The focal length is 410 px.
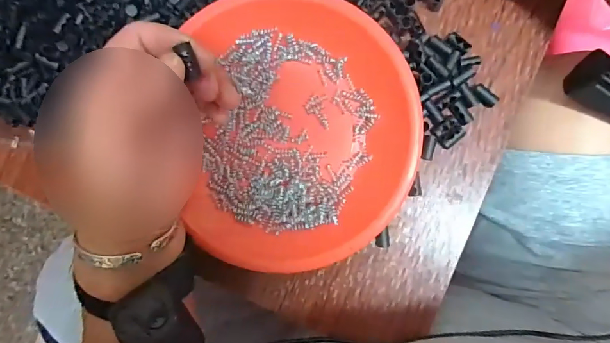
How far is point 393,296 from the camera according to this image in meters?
0.31

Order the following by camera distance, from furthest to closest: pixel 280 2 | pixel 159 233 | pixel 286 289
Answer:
1. pixel 286 289
2. pixel 280 2
3. pixel 159 233

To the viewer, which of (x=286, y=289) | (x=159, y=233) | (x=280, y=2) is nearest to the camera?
(x=159, y=233)

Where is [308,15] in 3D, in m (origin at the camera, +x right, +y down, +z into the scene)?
(0.002, -0.111, 0.289)

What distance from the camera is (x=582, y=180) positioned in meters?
0.30

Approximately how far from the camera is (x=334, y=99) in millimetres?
303

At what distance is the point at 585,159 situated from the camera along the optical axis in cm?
29.6

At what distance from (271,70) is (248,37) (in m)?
0.03

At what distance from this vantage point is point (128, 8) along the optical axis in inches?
12.20

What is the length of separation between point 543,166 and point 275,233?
0.21 meters

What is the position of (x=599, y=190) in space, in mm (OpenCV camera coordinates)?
(212, 13, 299)

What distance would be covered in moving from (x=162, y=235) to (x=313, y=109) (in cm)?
14.0

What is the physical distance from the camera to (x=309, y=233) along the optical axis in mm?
301

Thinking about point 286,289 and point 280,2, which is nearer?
point 280,2

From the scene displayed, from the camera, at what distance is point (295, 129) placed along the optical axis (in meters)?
0.31

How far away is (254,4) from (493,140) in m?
0.20

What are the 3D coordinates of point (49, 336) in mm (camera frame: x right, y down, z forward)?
(-223, 143, 355)

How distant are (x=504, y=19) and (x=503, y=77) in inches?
1.69

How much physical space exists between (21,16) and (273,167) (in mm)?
215

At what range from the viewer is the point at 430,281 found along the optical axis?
30.4 centimetres

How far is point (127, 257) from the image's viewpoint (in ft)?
0.73

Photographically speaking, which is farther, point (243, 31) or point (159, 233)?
point (243, 31)

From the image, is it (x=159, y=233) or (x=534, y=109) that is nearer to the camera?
(x=159, y=233)
